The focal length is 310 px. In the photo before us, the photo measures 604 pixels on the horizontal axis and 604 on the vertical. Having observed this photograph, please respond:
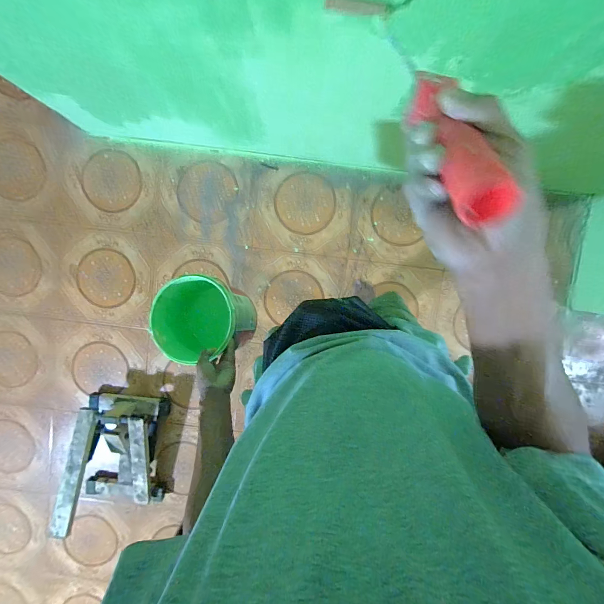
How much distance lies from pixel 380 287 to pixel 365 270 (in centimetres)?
9.6

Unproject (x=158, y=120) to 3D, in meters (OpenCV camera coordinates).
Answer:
(-0.521, -0.657, 1.125)

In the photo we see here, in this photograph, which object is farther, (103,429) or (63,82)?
(103,429)

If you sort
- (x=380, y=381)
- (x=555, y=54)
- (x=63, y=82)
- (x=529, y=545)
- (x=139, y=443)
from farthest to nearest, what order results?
(x=139, y=443) > (x=63, y=82) > (x=555, y=54) > (x=380, y=381) > (x=529, y=545)

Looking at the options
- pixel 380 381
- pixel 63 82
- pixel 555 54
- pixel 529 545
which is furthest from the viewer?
pixel 63 82

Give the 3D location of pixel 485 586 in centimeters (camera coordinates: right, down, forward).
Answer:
(10.1, 15.6, 17.1)

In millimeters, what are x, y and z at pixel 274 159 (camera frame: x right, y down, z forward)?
(-111, -583, 1270)

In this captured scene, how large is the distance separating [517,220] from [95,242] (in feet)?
4.96

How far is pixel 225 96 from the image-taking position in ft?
2.92

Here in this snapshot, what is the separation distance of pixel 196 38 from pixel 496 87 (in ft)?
2.19

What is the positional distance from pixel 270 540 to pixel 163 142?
1404 mm

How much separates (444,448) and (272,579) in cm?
15.9

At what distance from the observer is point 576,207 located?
3.965 ft

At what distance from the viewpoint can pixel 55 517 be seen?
116.5 centimetres

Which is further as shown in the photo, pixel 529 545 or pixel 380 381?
pixel 380 381

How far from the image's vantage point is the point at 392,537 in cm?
21.0

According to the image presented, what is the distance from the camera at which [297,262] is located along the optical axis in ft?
4.27

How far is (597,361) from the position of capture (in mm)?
1310

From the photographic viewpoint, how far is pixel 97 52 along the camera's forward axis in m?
0.82

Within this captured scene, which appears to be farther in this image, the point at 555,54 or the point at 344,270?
the point at 344,270

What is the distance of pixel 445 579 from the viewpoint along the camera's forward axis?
18.0cm

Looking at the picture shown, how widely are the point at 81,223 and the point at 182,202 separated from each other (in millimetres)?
420

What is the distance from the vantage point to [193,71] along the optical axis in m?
0.81
